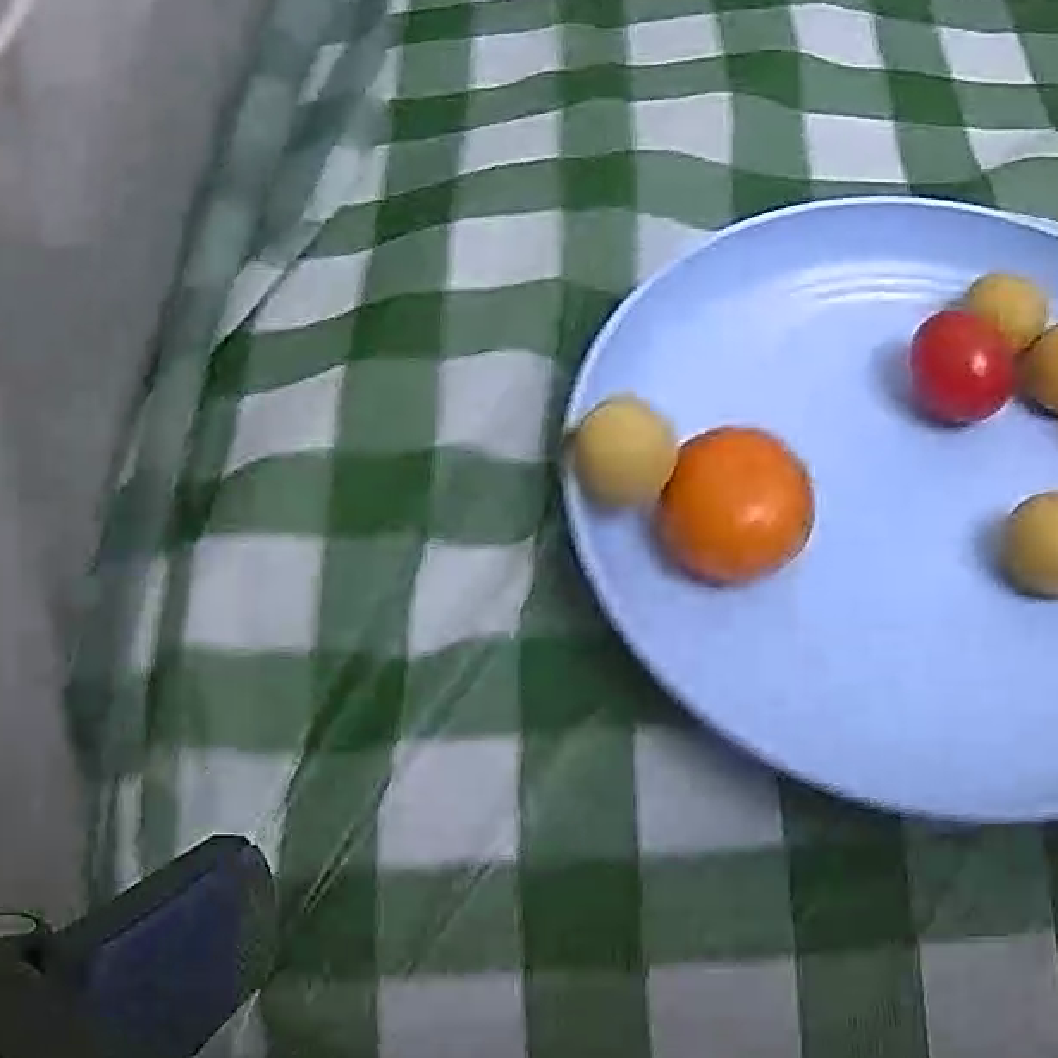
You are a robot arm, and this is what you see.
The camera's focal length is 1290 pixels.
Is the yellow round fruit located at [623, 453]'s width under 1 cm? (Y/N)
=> N
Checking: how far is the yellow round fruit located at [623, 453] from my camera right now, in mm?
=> approximately 301 mm
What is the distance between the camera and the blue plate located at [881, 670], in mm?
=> approximately 311 mm
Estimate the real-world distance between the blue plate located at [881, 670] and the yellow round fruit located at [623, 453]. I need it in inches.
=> approximately 3.2 in
